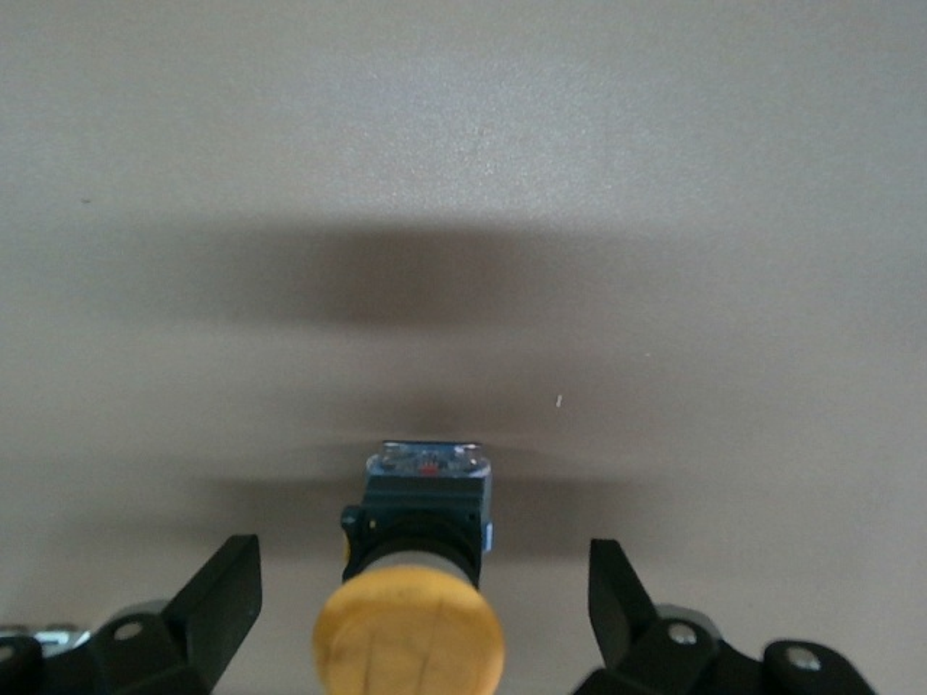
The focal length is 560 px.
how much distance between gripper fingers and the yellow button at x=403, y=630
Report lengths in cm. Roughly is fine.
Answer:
6
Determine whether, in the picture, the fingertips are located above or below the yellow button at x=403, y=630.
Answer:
above
